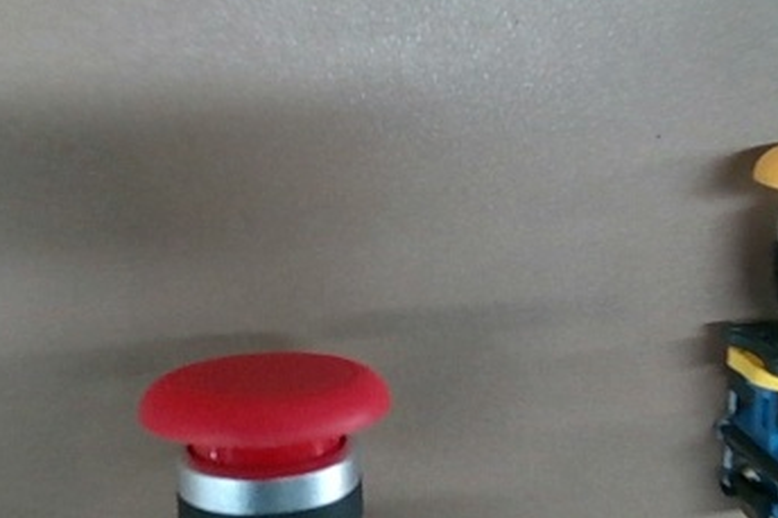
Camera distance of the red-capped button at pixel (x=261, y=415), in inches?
The distance between the lens and the red-capped button at pixel (x=261, y=415) is 5.0 inches.
